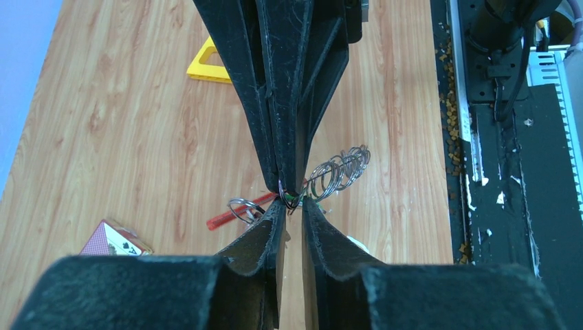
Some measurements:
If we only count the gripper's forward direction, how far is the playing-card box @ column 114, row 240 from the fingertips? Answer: ~3.9 in
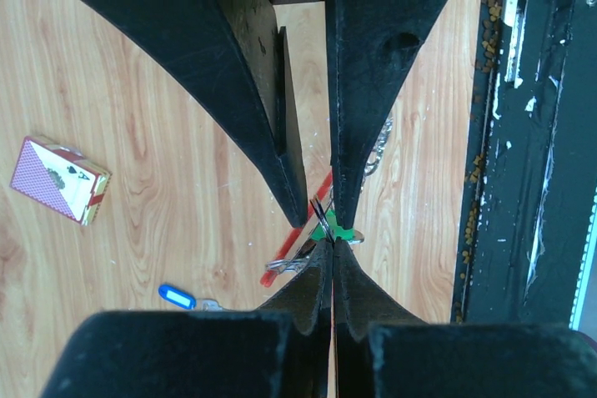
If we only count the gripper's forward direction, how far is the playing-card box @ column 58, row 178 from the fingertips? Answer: ~7.4 in
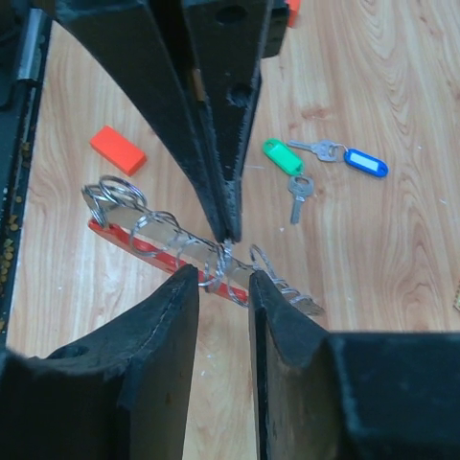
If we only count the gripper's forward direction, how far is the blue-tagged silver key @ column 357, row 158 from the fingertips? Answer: ~9.5 in
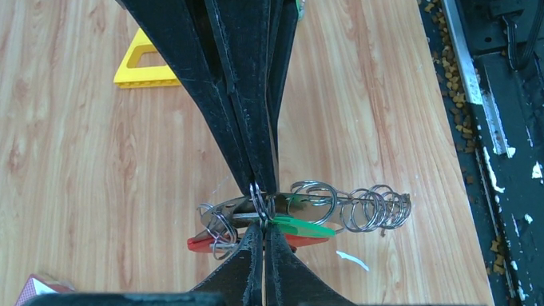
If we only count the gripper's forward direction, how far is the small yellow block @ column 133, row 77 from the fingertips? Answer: ~12.3 in
